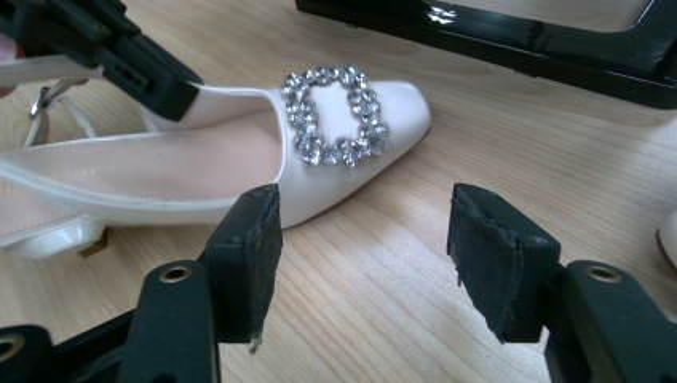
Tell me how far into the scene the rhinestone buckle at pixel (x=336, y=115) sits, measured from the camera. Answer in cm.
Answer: about 15.8 centimetres
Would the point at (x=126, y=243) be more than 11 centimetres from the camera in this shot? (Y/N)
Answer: Y
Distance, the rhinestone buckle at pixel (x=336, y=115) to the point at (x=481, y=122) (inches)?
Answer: about 3.2 inches
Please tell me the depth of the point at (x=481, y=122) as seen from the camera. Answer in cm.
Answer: about 18.4 centimetres
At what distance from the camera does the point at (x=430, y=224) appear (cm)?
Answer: about 16.2 centimetres
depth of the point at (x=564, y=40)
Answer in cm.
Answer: about 18.4 centimetres
